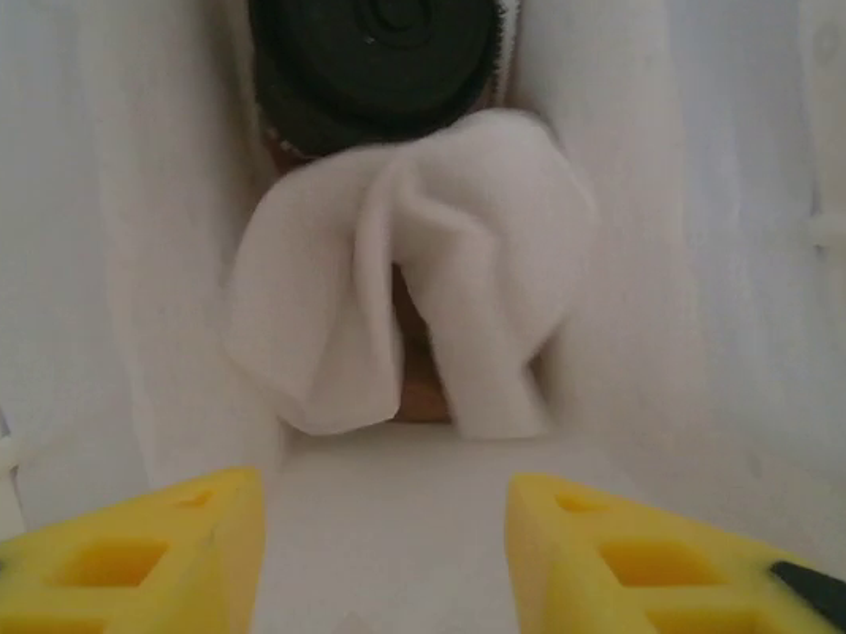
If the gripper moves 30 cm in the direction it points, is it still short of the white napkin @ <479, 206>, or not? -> No.
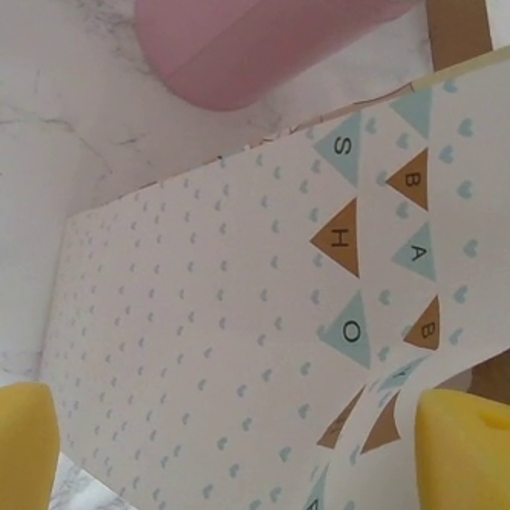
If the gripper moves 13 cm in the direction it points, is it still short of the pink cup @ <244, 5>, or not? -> Yes.
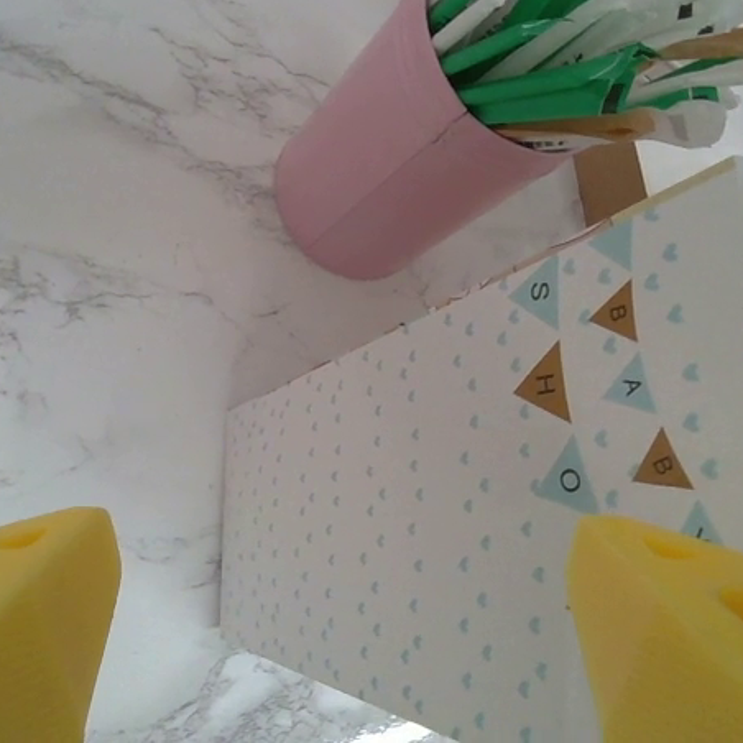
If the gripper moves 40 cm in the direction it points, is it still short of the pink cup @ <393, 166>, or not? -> No.
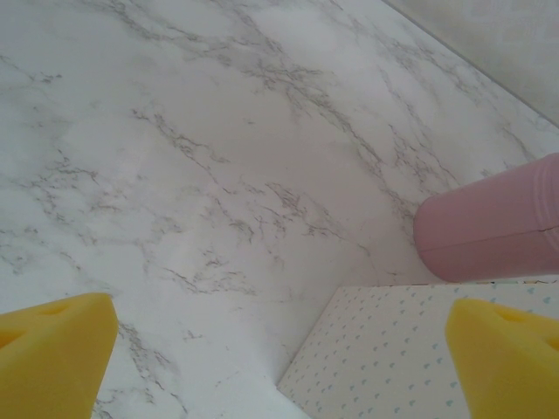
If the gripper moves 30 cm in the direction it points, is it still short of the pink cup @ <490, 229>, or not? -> No.
